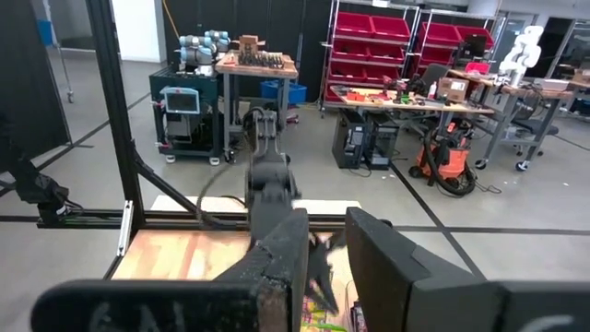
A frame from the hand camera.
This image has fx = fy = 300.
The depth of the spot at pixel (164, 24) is 14.3 feet.
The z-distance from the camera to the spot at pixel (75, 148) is 10.0 feet.
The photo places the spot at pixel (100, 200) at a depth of 7.6 feet.
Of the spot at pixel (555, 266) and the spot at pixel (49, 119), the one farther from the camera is the spot at pixel (49, 119).
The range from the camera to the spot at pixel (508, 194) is 10.2 feet.
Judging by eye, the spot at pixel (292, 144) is 12.2 feet from the camera.
